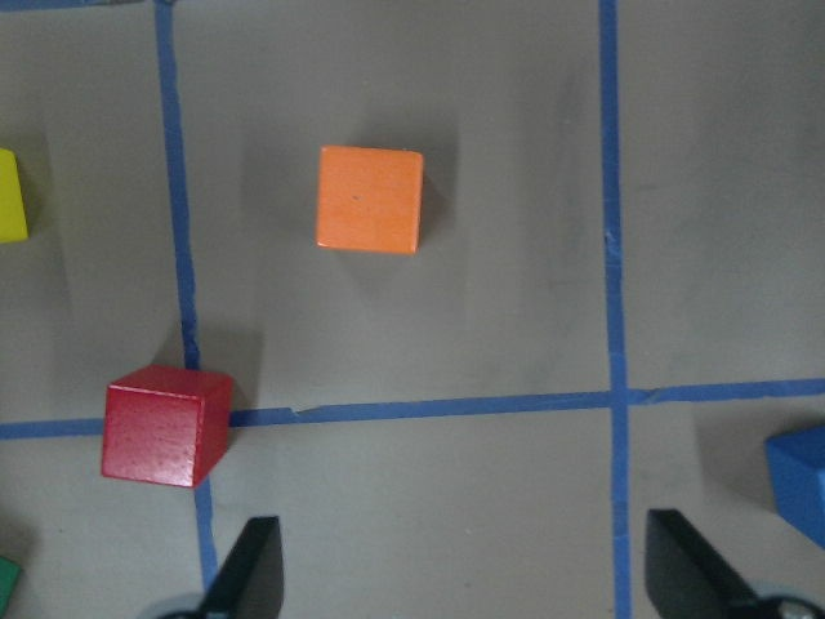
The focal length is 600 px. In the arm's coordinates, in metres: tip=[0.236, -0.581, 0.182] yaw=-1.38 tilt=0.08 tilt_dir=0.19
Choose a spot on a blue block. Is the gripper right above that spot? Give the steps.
Blue block: pixel (797, 451)
Going straight down, the gripper lands at: (437, 397)
Error right in the picture ≈ 0.197 m
Error up in the picture ≈ -0.030 m
Picture right, in the arm's axes = (cos(yaw), sin(yaw)) = (cos(-1.38), sin(-1.38)) = (0.190, -0.982)
Picture up, in the arm's axes = (-sin(yaw), cos(yaw)) = (0.982, 0.190)
Move = error right * picture right + error up * picture up = 0.197 * (0.190, -0.982) + (-0.030) * (0.982, 0.190) = (0.008, -0.199) m
Goal = tip + move = (0.236, -0.581) + (0.008, -0.199) = (0.244, -0.780) m
Distance to move = sqrt(0.008^2 + (-0.199)^2) = 0.199 m
Lined up (within 0.02 m)? 0.199 >= 0.02, so no
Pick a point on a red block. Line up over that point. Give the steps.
Red block: pixel (168, 413)
Going straight down, the gripper lands at: (437, 397)
Error right in the picture ≈ -0.136 m
Error up in the picture ≈ 0.004 m
Picture right, in the arm's axes = (cos(yaw), sin(yaw)) = (cos(-1.38), sin(-1.38)) = (0.190, -0.982)
Picture up, in the arm's axes = (-sin(yaw), cos(yaw)) = (0.982, 0.190)
Move = error right * picture right + error up * picture up = -0.136 * (0.190, -0.982) + 0.004 * (0.982, 0.190) = (-0.022, 0.134) m
Goal = tip + move = (0.236, -0.581) + (-0.022, 0.134) = (0.214, -0.447) m
Distance to move = sqrt((-0.022)^2 + 0.134^2) = 0.136 m
Lined up to begin with (within 0.02 m)? 0.136 >= 0.02, so no
